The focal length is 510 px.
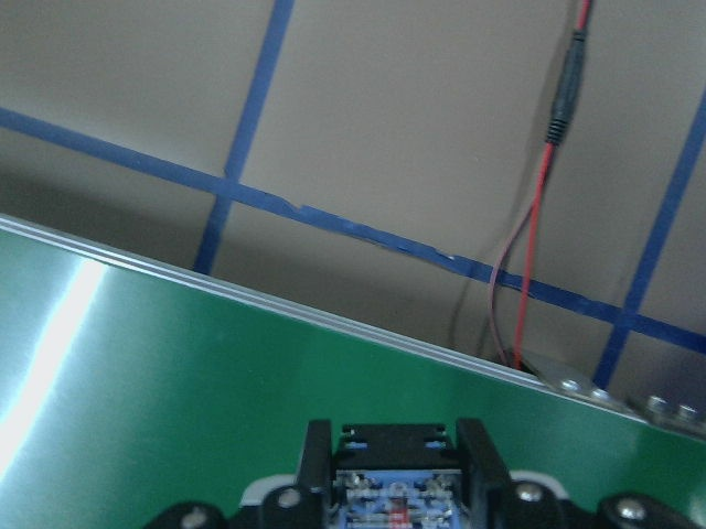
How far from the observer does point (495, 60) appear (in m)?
0.278

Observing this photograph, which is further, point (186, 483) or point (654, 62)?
point (654, 62)

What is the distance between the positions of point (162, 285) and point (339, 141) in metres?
0.123

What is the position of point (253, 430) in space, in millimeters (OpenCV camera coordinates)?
(-47, 75, 226)

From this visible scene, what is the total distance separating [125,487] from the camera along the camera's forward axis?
228 millimetres

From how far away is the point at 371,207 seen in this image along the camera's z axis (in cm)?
28.6

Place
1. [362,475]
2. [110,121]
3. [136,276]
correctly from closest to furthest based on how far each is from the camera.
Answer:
[362,475], [136,276], [110,121]

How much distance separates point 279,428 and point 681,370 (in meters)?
0.242

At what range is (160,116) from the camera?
0.918 ft

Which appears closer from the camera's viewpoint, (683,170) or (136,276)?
(136,276)

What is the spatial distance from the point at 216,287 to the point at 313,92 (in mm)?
120

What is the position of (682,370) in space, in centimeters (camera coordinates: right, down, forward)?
(19.4, 6.6, 30.6)

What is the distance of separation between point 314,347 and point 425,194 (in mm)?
113

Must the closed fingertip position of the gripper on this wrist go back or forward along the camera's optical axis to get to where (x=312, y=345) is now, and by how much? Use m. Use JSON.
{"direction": "forward", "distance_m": 0.063}

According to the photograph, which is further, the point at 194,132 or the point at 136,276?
the point at 194,132

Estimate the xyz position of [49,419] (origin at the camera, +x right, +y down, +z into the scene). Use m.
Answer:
(-0.138, 0.070, 0.225)

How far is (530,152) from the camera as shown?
0.930 ft

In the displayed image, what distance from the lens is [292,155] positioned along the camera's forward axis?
0.283 metres

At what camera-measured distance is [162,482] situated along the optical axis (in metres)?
0.228

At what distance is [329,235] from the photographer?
0.289m

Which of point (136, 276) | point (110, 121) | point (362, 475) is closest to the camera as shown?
point (362, 475)

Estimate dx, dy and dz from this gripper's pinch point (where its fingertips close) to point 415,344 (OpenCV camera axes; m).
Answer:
(0.016, -0.020, 0.084)

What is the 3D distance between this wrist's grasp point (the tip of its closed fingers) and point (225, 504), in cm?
11.0

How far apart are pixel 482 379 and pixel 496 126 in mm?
140

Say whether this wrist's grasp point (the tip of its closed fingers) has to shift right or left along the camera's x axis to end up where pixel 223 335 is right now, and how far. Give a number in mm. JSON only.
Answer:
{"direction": "left", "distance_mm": 70}

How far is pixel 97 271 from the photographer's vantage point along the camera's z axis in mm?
218

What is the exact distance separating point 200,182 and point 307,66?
0.285ft
